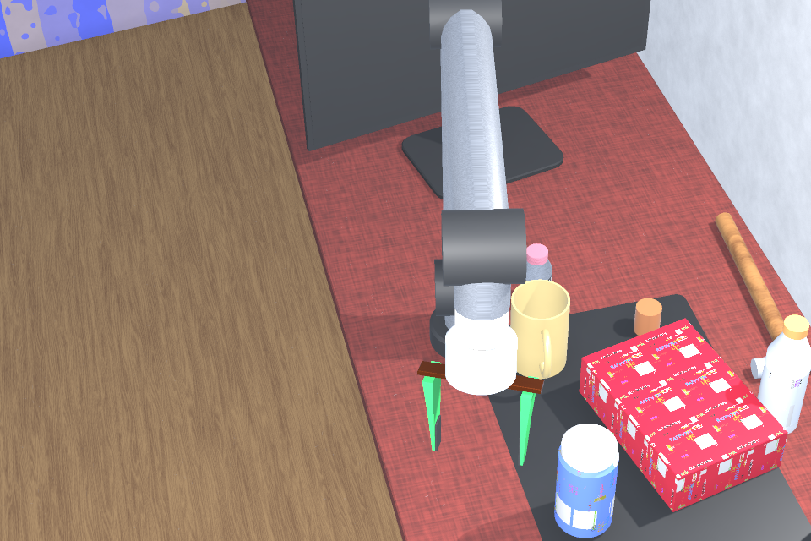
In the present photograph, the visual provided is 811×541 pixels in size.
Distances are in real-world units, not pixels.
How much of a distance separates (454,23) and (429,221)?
0.576 meters

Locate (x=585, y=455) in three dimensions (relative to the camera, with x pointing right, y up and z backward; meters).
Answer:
(0.205, -0.210, -1.637)

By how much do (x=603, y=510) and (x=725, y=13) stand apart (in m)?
1.282

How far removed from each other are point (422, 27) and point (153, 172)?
61.97 inches

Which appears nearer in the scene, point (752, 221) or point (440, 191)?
point (440, 191)

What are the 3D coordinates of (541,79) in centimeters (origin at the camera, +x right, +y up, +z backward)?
(21.0, 29.5, -222.0)

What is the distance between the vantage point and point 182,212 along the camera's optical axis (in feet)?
11.075

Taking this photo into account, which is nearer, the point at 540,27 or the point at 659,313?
the point at 659,313

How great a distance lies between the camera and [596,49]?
2.230m

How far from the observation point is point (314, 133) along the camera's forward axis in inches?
82.34

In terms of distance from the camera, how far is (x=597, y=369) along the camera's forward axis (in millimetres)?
1832

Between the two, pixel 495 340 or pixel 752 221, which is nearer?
pixel 495 340

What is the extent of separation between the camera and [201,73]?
12.445 ft

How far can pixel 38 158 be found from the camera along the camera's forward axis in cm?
354.4

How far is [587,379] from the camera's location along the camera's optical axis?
6.087 feet

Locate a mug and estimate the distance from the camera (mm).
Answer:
(541, 334), 1855 mm

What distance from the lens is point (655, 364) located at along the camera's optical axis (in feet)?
6.022

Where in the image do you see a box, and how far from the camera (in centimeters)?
(682, 413), 177.4 centimeters

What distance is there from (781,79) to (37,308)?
1655 mm
